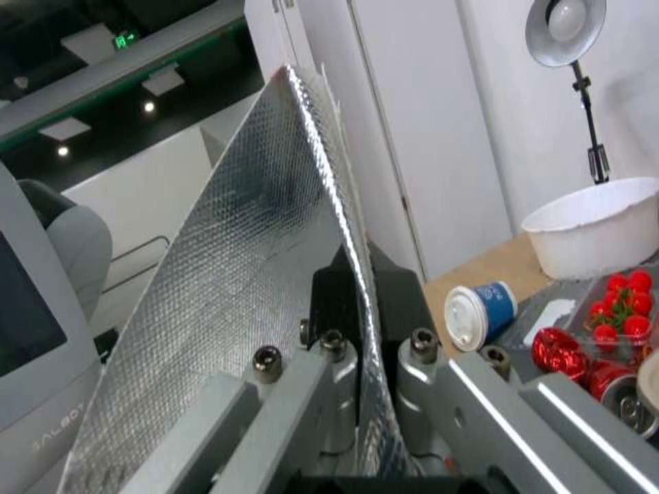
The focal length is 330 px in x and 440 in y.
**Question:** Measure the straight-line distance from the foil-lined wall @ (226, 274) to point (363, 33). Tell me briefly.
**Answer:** About 1.24m, straight-line.

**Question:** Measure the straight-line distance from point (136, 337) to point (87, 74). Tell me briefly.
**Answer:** About 4.52m, straight-line.

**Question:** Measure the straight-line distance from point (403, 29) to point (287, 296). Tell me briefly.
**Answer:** About 1.28m, straight-line.

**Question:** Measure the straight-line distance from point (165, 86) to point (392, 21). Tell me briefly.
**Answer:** About 4.77m, straight-line.

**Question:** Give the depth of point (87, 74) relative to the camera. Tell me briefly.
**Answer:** Depth: 3.60m.

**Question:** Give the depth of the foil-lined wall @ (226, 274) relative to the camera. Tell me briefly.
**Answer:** About 0.17m from the camera.

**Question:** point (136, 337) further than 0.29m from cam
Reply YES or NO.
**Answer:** NO.

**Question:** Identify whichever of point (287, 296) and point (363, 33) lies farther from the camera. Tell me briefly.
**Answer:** Point (363, 33) is further.

